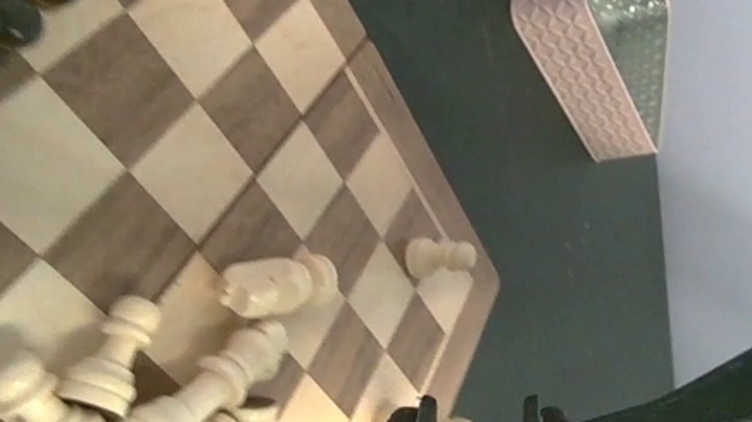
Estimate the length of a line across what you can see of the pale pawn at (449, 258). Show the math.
True size ≈ 2.9 cm
Edges: (406, 258), (476, 258)
Size in the image = 476 − 406 = 70 px
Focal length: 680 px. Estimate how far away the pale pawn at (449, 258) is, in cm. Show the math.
Depth = focal length × true size / size in the image = 680 × 2.9 / 70 = 28.2 cm
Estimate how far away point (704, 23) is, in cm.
73.3
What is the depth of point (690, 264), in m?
0.740
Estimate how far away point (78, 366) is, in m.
0.150
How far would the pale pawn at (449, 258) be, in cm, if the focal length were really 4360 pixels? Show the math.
Depth = focal length × true size / size in the image = 4360 × 2.9 / 70 = 180.6 cm
